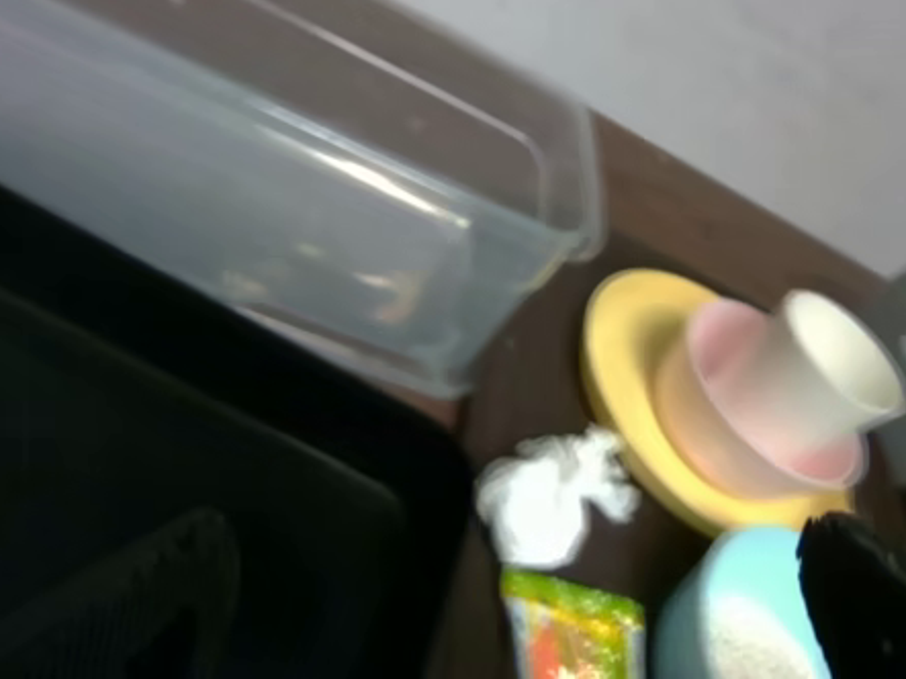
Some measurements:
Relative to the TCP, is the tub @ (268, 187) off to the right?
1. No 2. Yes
1
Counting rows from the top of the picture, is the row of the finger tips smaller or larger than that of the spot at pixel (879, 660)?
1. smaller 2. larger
1
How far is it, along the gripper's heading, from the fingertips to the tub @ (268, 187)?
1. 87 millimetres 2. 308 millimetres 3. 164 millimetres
3
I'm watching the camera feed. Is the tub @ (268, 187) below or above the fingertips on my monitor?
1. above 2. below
1
